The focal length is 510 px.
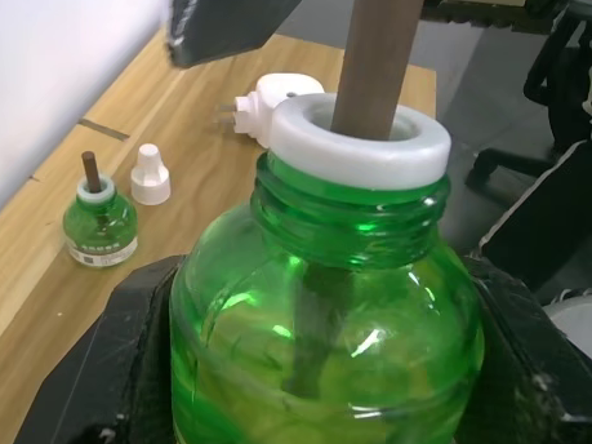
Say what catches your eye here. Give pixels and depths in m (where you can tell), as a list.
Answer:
- white cap [151, 176]: 0.368 m
- mosquito repellent heater [275, 96]

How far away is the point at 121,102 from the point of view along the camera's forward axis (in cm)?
45.8

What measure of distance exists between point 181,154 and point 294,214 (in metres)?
0.374

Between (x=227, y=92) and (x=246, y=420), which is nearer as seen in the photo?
(x=246, y=420)

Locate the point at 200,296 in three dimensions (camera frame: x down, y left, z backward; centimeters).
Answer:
(1.0, 1.3, -6.9)

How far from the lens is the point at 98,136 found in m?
0.428

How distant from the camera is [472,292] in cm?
7.5

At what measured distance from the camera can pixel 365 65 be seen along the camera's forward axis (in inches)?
2.48

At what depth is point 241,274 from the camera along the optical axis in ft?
0.222

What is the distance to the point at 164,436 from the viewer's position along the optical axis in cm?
7.1

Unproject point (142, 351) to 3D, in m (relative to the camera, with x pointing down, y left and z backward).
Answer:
(0.017, 0.020, -0.064)

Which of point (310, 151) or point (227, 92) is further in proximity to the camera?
point (227, 92)

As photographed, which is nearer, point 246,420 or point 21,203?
point 246,420

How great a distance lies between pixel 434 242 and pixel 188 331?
0.116ft

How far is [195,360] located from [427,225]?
3.5 centimetres

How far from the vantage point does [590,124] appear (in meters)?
0.935

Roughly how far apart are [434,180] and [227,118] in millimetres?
411

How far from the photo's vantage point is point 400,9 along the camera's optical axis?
60mm
